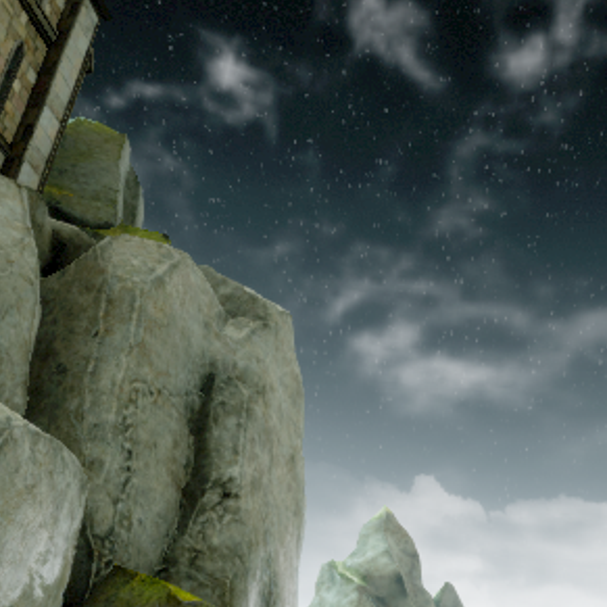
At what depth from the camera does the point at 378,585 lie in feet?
186

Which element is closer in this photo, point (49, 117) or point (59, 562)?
point (59, 562)

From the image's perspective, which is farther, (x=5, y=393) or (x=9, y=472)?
(x=5, y=393)

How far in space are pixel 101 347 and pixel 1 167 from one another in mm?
7351

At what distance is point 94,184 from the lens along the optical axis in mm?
21151

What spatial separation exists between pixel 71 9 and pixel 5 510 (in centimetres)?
1662

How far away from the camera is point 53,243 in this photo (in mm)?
13181

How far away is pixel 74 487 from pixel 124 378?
15.1ft

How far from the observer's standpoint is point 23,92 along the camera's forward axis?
17255 mm

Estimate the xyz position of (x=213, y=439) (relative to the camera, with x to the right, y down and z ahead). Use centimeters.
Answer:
(-172, 269, 1257)

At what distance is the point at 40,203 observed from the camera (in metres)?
12.3

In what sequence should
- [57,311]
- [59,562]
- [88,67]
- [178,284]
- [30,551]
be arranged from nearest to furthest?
[30,551] → [59,562] → [57,311] → [178,284] → [88,67]

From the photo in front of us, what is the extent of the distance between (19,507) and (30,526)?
0.95 feet

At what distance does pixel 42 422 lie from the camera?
10471 millimetres

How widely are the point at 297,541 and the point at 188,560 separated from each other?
492 centimetres

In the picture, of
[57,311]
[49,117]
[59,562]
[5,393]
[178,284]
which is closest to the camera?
[59,562]

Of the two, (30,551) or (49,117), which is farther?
(49,117)

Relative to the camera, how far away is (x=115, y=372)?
10959mm

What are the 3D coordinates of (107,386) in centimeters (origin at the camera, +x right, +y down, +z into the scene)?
(-318, 144, 1078)

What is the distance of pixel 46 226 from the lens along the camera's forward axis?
12.8 m

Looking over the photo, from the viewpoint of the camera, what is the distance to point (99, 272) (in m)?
11.7

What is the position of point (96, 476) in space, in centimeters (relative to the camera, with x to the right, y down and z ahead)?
(-325, 278, 1018)

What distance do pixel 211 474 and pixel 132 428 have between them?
2.01 meters
